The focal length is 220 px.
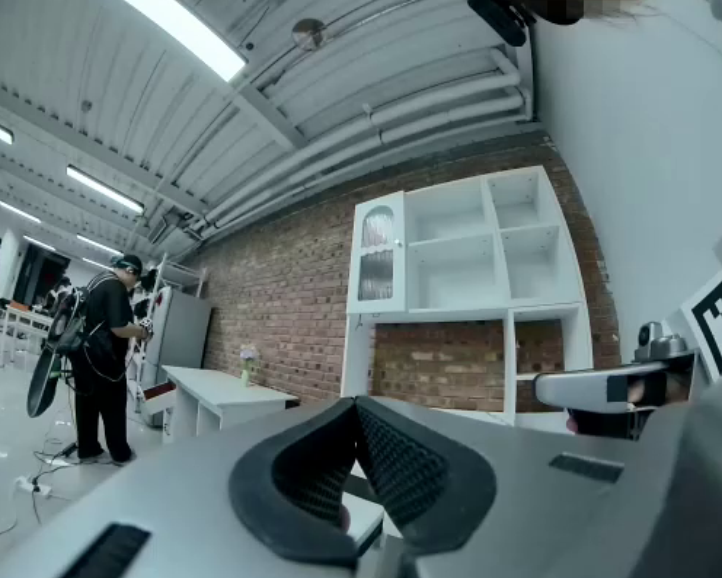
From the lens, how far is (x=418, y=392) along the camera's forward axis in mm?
1082

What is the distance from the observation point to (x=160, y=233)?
9.455ft

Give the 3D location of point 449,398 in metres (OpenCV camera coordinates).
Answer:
(0.446, 0.545, 1.004)

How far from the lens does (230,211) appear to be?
242.4 cm

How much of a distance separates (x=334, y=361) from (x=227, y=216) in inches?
88.98

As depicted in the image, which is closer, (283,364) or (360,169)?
(283,364)

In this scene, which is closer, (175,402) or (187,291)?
(175,402)

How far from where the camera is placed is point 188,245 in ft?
10.719

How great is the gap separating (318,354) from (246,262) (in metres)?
1.503

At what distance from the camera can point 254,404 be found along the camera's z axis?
110.5 cm

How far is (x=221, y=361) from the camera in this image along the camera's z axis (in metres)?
1.989

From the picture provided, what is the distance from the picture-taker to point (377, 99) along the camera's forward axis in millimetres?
1451

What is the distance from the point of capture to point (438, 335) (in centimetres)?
112.8

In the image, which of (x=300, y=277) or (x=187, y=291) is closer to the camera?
(x=300, y=277)

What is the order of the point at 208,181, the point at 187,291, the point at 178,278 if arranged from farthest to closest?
the point at 187,291 → the point at 178,278 → the point at 208,181

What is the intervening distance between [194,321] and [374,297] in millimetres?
2244

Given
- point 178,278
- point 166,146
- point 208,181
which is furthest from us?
point 178,278

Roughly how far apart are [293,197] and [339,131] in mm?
996

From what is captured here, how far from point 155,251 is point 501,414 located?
584.8cm

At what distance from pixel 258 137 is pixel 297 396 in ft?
7.733

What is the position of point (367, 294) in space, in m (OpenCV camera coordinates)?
(0.032, 0.027, 1.040)

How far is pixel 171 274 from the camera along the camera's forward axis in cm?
245.6

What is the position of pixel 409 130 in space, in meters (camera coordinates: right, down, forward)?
(0.348, -1.101, 1.332)
